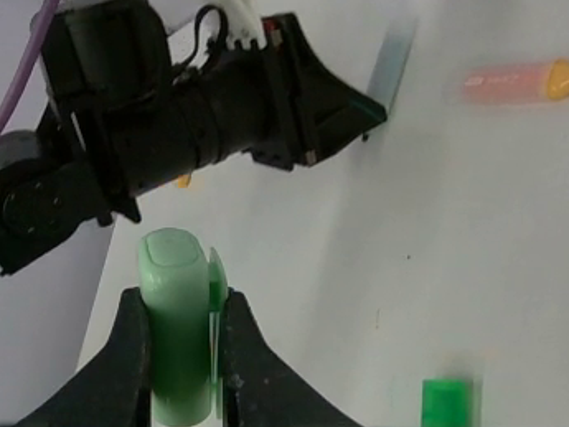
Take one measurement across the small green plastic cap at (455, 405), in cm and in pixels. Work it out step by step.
True span ~ 2.8 cm
Edge pixels: (423, 405), (475, 405)
Apparent span = 475 - 423 = 52 px
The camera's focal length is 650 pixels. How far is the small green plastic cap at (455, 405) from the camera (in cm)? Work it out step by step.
Distance from the camera = focal length * true span / apparent span = 650 * 2.8 / 52 = 35.0 cm
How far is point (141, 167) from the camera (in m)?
0.379
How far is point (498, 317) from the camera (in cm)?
35.1
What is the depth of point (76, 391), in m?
0.090
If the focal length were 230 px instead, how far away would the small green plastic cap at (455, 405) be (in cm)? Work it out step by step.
Distance from the camera = focal length * true span / apparent span = 230 * 2.8 / 52 = 12.4 cm
